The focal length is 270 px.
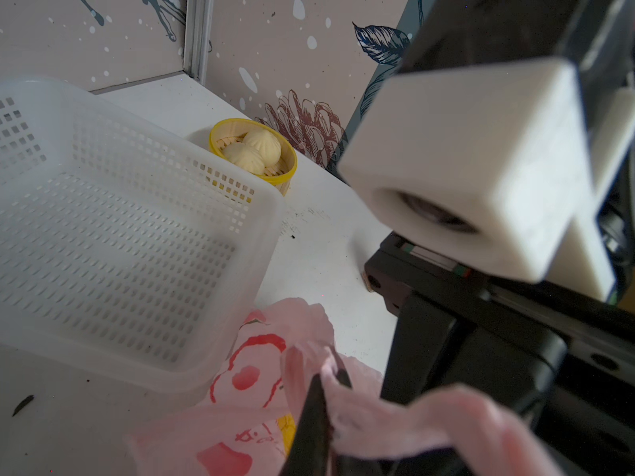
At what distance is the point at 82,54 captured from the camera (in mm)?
502

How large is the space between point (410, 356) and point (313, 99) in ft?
2.211

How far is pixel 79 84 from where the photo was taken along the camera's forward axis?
1.702ft

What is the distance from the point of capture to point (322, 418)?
0.242 feet

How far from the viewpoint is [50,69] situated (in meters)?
0.470

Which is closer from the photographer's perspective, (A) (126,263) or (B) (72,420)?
(B) (72,420)

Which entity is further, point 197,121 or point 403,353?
point 197,121

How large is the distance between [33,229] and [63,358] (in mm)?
221

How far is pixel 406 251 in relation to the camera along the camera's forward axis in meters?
0.116

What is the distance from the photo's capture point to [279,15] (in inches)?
22.93

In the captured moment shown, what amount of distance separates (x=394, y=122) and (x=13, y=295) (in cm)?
40.8

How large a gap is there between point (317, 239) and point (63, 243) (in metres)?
0.357

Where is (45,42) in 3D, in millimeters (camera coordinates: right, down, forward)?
(-448, -302, 448)

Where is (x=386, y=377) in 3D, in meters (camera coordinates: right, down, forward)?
(0.024, 0.045, 0.094)

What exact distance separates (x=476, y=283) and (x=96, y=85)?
73.7 centimetres

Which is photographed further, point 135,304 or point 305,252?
point 305,252

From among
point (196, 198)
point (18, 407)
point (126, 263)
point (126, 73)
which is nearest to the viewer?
point (18, 407)

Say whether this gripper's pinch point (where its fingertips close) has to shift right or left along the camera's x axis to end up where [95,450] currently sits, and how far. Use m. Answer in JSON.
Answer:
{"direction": "left", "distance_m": 0.201}

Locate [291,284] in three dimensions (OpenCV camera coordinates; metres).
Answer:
(-0.041, 0.069, 0.432)

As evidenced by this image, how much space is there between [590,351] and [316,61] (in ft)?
2.220

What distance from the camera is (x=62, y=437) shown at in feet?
0.803

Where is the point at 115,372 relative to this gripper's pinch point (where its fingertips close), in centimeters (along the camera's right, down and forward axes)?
(-15.1, 4.4, 10.7)

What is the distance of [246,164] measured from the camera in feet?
1.493

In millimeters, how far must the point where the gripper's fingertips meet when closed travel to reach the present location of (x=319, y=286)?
357

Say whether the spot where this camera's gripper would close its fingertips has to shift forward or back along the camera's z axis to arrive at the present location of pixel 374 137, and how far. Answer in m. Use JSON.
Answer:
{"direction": "back", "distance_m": 0.047}

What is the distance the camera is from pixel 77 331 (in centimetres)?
28.7

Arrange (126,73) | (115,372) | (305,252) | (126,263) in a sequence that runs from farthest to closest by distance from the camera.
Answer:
(126,73) → (305,252) → (126,263) → (115,372)
